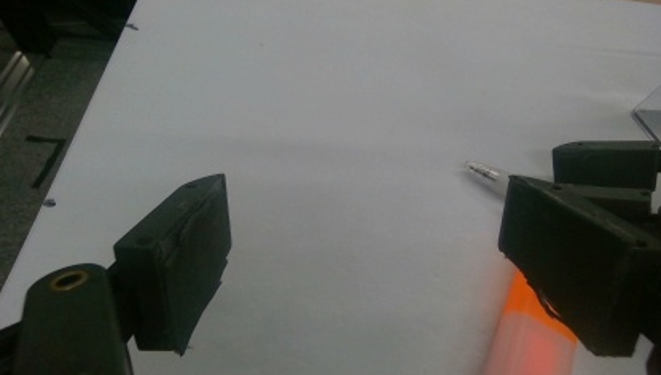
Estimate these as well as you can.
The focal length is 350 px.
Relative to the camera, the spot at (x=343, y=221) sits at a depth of 6 in.
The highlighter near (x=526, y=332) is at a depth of 5 in.
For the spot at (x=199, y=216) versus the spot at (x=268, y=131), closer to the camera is the spot at (x=199, y=216).
